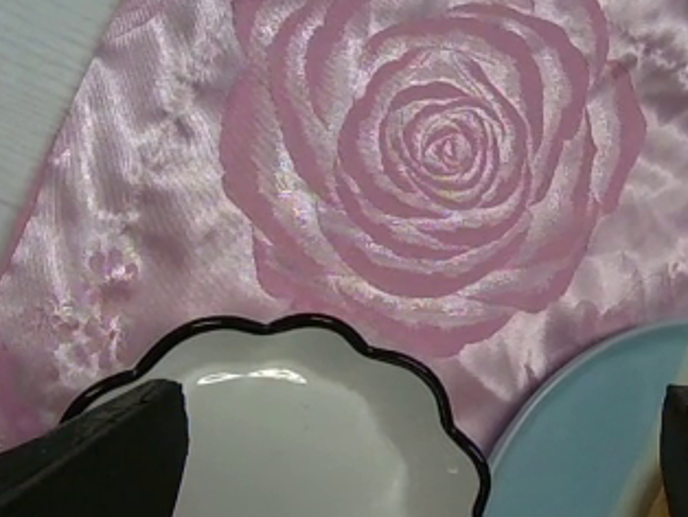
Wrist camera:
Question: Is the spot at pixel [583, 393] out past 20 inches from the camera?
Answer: No.

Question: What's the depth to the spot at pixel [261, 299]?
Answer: 28.8 centimetres.

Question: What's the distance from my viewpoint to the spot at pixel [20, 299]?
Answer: 26.5 centimetres.

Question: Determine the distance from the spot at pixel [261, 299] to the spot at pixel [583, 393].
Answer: 12.8 centimetres.

